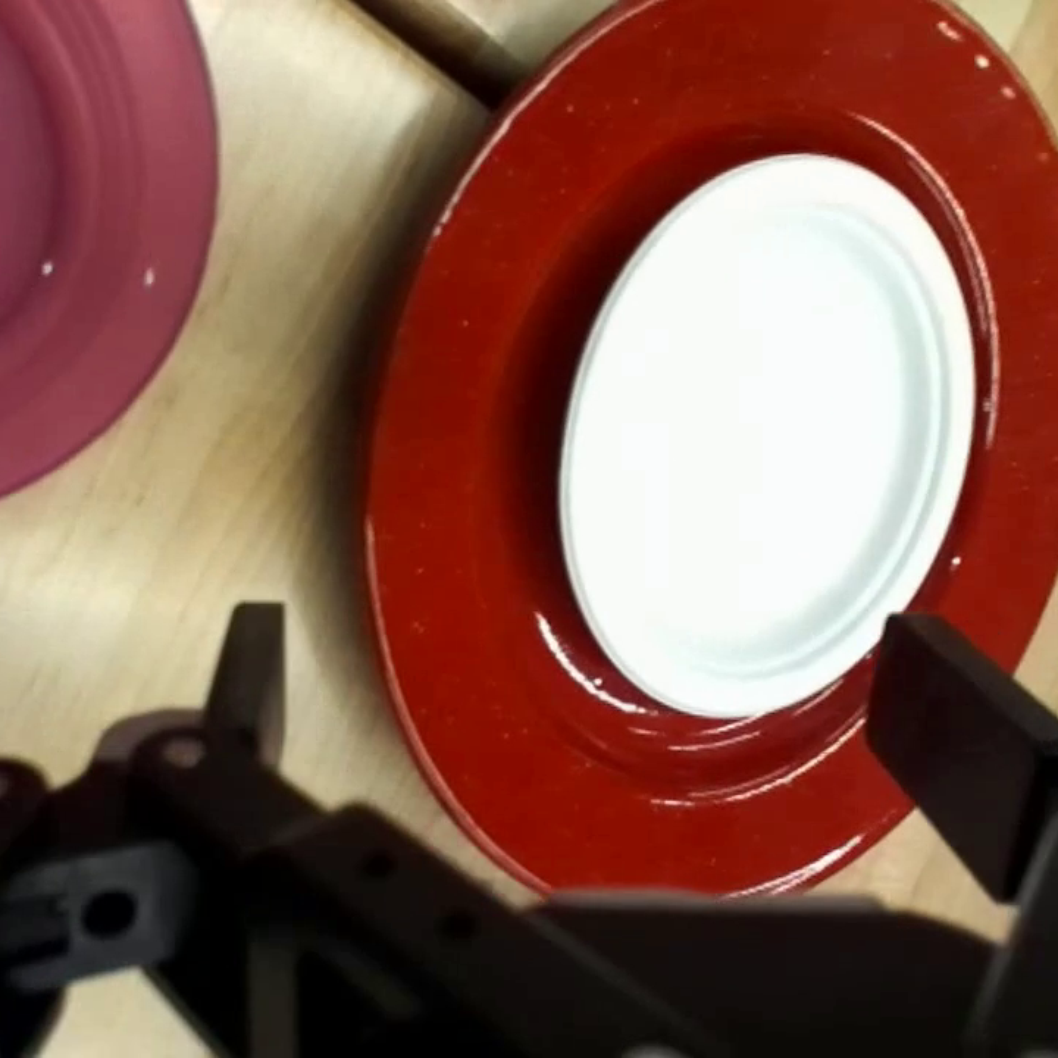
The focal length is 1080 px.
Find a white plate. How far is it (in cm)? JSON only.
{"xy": [775, 384], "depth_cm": 30.2}
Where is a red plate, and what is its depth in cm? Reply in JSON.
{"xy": [612, 791], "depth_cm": 29.3}
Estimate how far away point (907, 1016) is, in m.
0.082
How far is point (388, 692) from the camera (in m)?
0.244
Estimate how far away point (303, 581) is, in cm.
25.5
